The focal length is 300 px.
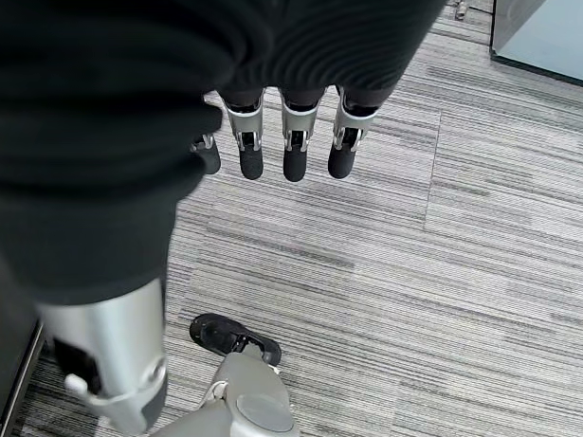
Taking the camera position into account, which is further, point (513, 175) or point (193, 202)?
point (513, 175)

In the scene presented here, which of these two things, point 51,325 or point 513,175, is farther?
point 513,175

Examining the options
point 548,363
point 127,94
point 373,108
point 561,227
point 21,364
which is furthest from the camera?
point 561,227

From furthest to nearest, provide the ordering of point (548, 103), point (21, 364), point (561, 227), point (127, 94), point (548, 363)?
point (548, 103) → point (561, 227) → point (548, 363) → point (21, 364) → point (127, 94)

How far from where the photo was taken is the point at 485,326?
614mm

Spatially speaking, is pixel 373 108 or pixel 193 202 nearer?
pixel 373 108

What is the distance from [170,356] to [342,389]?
1.121 ft

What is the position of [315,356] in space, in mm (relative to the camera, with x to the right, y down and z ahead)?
(46, 271, 581)

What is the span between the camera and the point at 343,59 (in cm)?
7.9

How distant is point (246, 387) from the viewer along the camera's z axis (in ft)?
0.976

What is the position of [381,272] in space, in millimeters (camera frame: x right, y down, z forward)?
(185, 113, 630)

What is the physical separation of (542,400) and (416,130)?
1.962 feet

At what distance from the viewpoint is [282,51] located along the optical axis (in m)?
0.074

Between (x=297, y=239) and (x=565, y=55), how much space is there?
748 millimetres

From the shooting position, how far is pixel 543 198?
703 millimetres

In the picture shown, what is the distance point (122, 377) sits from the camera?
0.067 m

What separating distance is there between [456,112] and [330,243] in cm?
43.7

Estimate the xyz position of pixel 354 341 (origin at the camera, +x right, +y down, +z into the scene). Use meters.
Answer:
(0.123, 0.244, 0.591)

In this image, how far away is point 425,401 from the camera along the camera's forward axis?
569 mm

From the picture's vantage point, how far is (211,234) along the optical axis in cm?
63.5

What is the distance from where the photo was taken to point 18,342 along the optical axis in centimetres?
31.9

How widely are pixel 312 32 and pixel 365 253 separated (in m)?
0.599

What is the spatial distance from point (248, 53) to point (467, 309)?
696 millimetres
